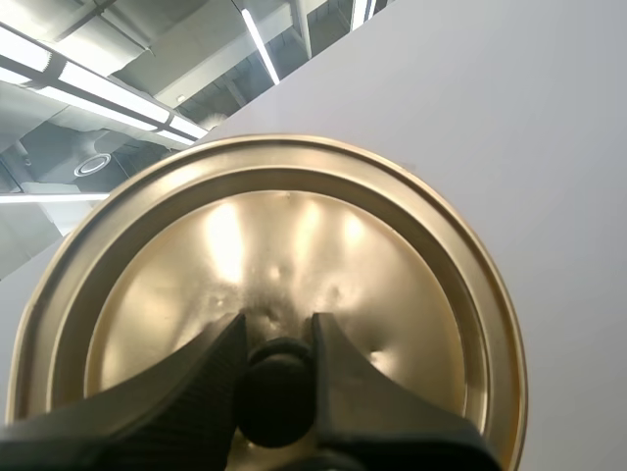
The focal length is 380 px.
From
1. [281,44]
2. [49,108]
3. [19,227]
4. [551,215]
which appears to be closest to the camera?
[551,215]

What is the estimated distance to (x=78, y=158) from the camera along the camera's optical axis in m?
2.312

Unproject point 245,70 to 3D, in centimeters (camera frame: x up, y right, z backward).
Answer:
(127.8, -58.4, -295.3)

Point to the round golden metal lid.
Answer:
(294, 245)

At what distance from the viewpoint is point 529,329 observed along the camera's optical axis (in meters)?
0.371

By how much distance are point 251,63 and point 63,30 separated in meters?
1.354

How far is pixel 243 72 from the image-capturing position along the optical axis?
293.5cm

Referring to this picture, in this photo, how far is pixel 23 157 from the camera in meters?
2.117

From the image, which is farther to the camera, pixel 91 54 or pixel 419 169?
pixel 91 54

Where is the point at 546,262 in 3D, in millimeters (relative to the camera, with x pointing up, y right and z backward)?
(-28, 229, -383)

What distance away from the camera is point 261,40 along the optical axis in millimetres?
2710

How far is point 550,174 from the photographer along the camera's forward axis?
41.2 centimetres

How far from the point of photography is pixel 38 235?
2.176 meters

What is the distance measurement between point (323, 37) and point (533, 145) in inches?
116.38

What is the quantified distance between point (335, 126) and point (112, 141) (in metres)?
2.325

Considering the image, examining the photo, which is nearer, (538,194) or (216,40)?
(538,194)

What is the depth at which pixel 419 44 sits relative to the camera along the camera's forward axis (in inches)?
19.74

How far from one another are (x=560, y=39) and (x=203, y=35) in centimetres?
234.7
